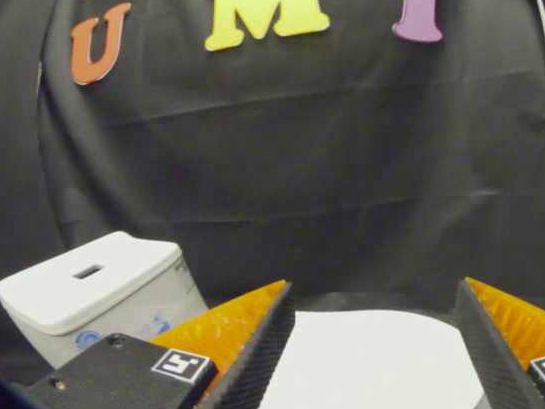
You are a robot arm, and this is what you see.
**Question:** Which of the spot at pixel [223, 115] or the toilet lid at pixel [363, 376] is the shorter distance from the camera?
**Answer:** The toilet lid at pixel [363, 376].

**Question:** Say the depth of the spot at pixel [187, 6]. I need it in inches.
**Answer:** 36.1 in.

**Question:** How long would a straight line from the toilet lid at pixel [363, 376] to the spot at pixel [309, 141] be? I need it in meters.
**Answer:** 0.759 m.

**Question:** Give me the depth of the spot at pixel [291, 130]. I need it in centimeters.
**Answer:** 96.7 cm.

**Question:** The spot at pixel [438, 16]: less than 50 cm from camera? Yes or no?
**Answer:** No.

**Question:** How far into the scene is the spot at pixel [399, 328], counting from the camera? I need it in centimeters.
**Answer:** 49.2 cm.

